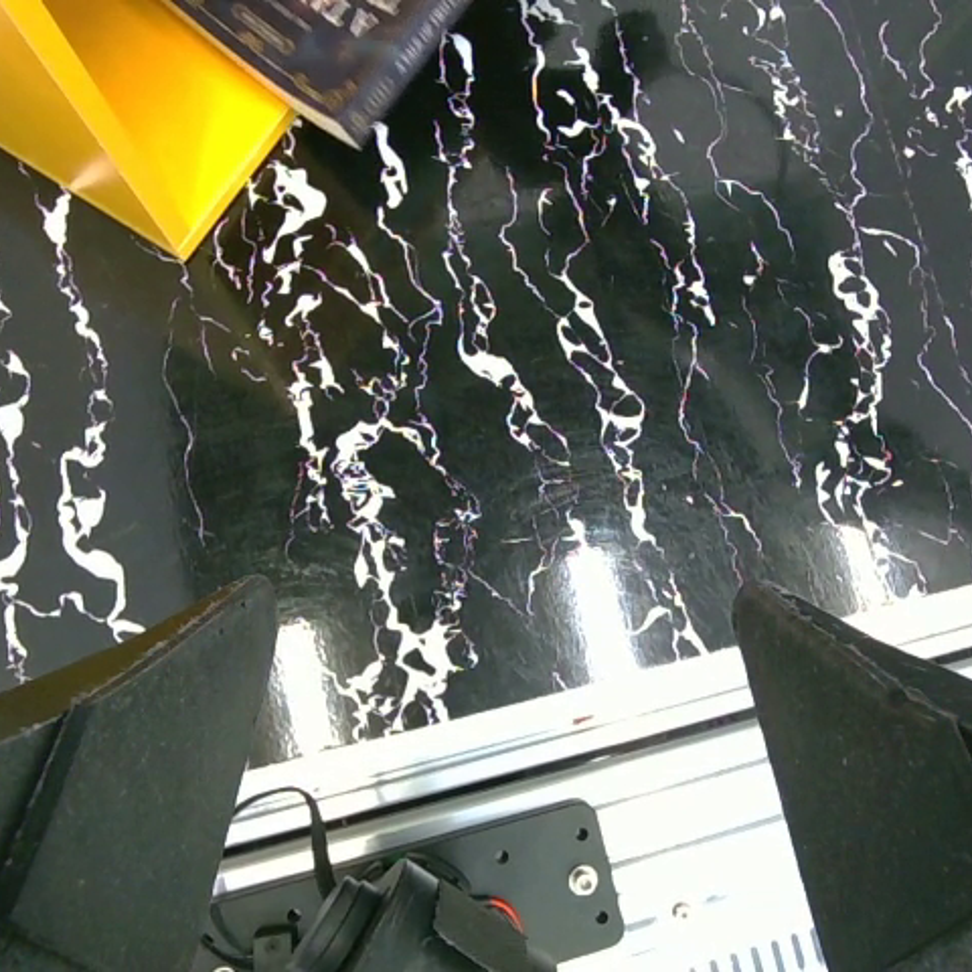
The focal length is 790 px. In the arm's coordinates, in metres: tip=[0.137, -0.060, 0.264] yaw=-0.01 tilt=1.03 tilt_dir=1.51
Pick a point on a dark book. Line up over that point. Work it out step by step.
Dark book: pixel (339, 59)
Where the gripper would land: (466, 611)
Offset right in the image ≈ -0.076 m
Offset up in the image ≈ 0.282 m
Image right, in the arm's axes = (cos(yaw), sin(yaw)) = (cos(-0.01), sin(-0.01)) = (1.000, -0.010)
Image up, in the arm's axes = (-sin(yaw), cos(yaw)) = (0.010, 1.000)
Move = offset right × image right + offset up × image up = -0.076 × (1.000, -0.010) + 0.282 × (0.010, 1.000) = (-0.073, 0.283) m
Goal = tip + move = (0.137, -0.060) + (-0.073, 0.283) = (0.064, 0.223) m
Distance to move = √((-0.073)² + 0.283²) = 0.292 m
Already lined up (within 0.02 m)? 0.292 ≥ 0.02, so no
